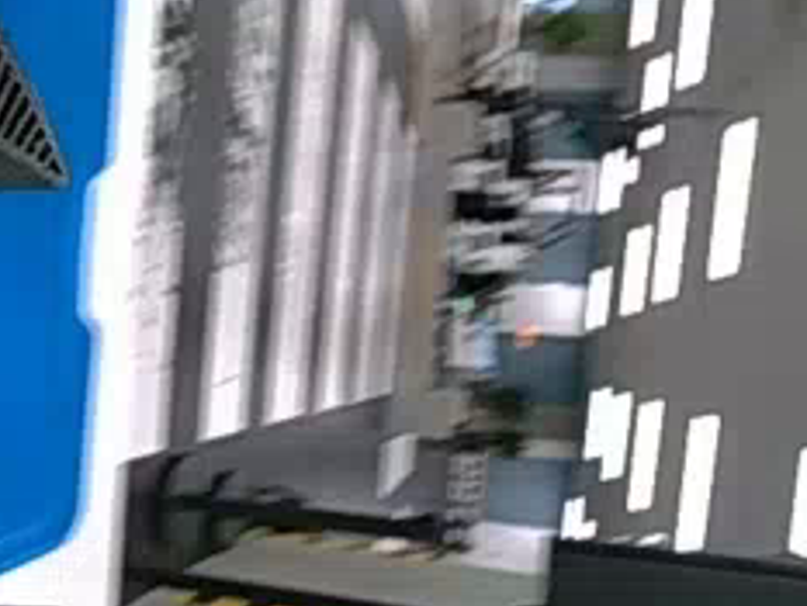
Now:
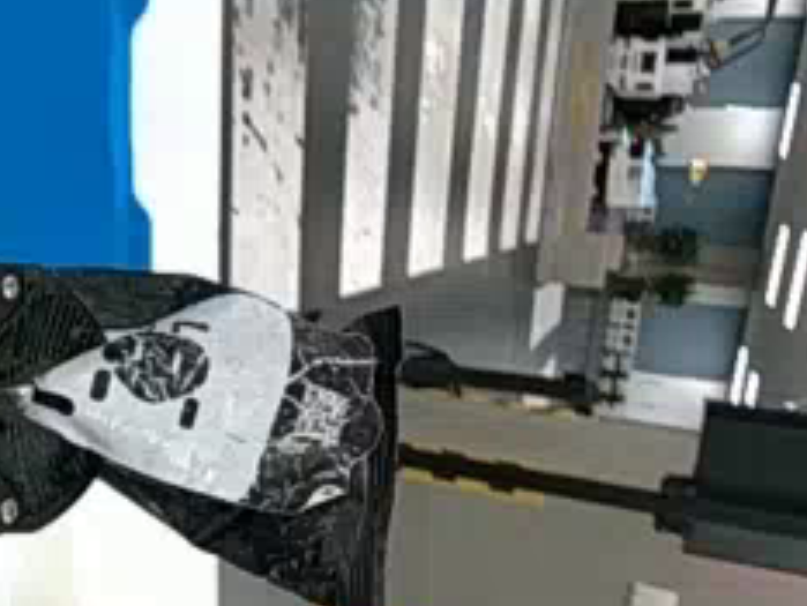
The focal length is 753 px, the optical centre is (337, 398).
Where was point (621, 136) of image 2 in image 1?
[458, 306]
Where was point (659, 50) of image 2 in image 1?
[493, 232]
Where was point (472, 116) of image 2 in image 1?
[326, 279]
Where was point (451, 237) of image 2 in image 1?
[308, 388]
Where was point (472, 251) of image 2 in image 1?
[327, 402]
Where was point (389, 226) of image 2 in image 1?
[249, 376]
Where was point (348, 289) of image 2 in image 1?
[212, 433]
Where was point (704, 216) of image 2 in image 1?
[531, 378]
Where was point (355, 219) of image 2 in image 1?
[218, 368]
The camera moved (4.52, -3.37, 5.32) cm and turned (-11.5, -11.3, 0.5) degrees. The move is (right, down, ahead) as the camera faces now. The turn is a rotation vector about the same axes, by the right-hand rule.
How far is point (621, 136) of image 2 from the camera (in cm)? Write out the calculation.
In image 1: (458, 306)
Lens distortion: small
Corrected for the turn = (458, 306) rotated by (11.5, 11.3, -0.5) degrees = (626, 134)
Shift in x = 626 - 621 = 5 px, too small to triangulate
Depth ≈ 844.3 cm
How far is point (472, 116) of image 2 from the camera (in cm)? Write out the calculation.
In image 1: (326, 279)
Lens distortion: small
Corrected for the turn = (326, 279) rotated by (11.5, 11.3, -0.5) degrees = (478, 112)
Shift in x = 478 - 472 = 6 px, too small to triangulate
Depth ≈ 386.3 cm
